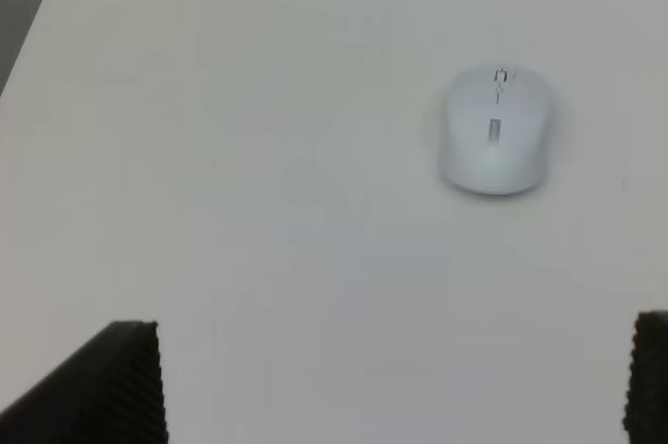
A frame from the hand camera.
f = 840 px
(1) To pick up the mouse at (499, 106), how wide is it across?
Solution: Close to 2.3 inches.
